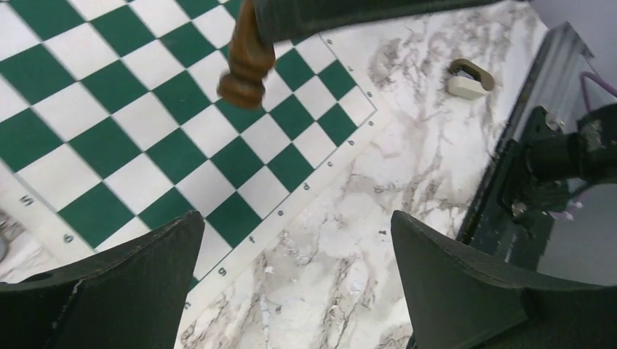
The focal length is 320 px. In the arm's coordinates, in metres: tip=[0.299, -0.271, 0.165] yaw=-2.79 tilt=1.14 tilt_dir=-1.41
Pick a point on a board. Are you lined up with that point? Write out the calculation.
Board: at (129, 150)
Where the gripper would land if lowered straight down: (238, 234)
Error right in the picture ~ -0.093 m
Error up in the picture ~ 0.064 m
Picture right, in the arm's axes = (cos(yaw), sin(yaw)) = (cos(-2.79), sin(-2.79)) = (-0.939, -0.344)
Picture up, in the arm's axes = (-sin(yaw), cos(yaw)) = (0.344, -0.939)
Move = error right * picture right + error up * picture up = -0.093 * (-0.939, -0.344) + 0.064 * (0.344, -0.939) = (0.109, -0.028) m
Goal = tip + move = (0.299, -0.271) + (0.109, -0.028) = (0.408, -0.299) m
Distance to move = sqrt(0.109**2 + (-0.028)**2) = 0.113 m
Lined up (within 0.02 m)? 0.113 >= 0.02, so no
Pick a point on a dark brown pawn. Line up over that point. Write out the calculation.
Dark brown pawn: at (241, 90)
Where the gripper would land if lowered straight down: (238, 234)
Error right in the picture ~ -0.036 m
Error up in the picture ~ 0.040 m
Picture right, in the arm's axes = (cos(yaw), sin(yaw)) = (cos(-2.79), sin(-2.79)) = (-0.939, -0.344)
Picture up, in the arm's axes = (-sin(yaw), cos(yaw)) = (0.344, -0.939)
Move = error right * picture right + error up * picture up = -0.036 * (-0.939, -0.344) + 0.040 * (0.344, -0.939) = (0.048, -0.025) m
Goal = tip + move = (0.299, -0.271) + (0.048, -0.025) = (0.347, -0.296) m
Distance to move = sqrt(0.048**2 + (-0.025)**2) = 0.054 m
Lined up already (within 0.02 m)? 0.054 >= 0.02, so no
